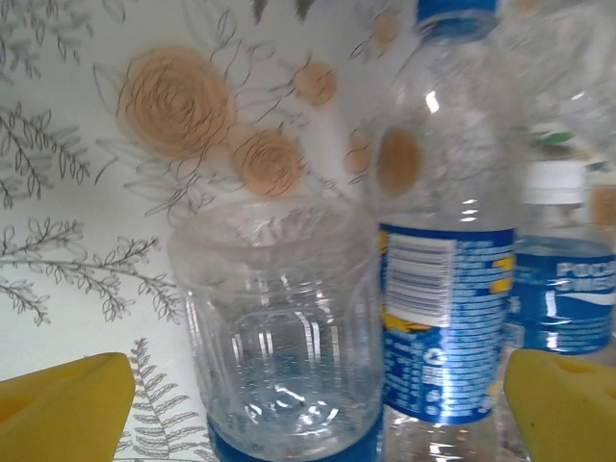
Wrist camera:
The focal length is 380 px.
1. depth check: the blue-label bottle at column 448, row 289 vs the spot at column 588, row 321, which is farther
The spot at column 588, row 321 is further.
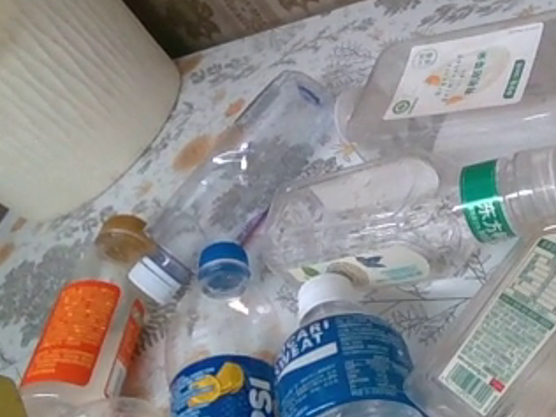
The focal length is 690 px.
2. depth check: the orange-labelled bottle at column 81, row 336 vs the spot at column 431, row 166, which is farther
The orange-labelled bottle at column 81, row 336 is further.
